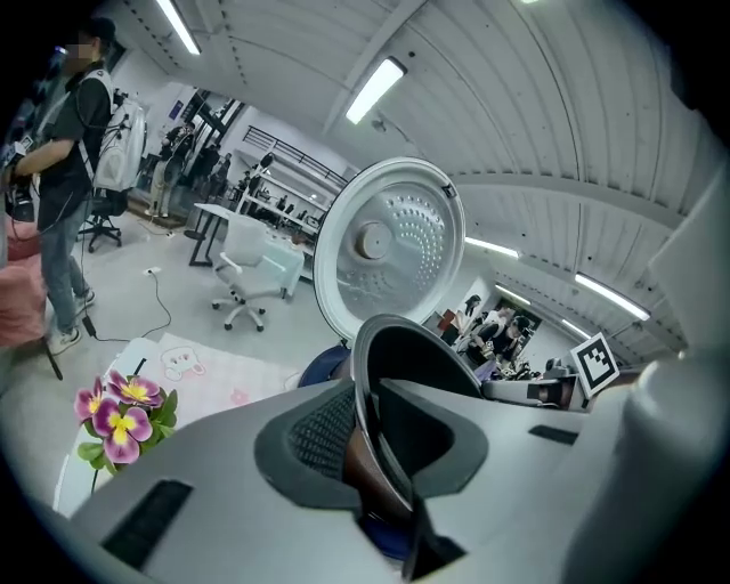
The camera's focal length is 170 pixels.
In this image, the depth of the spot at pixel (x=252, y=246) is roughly 144.0 centimeters.
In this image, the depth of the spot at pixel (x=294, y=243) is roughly 236.5 centimeters.
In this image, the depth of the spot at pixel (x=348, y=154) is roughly 281.8 centimeters.
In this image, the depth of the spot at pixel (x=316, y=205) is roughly 279.0 centimeters.
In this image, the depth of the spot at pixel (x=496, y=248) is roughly 261.8 centimeters.
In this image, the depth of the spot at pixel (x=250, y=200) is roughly 235.9 centimeters.
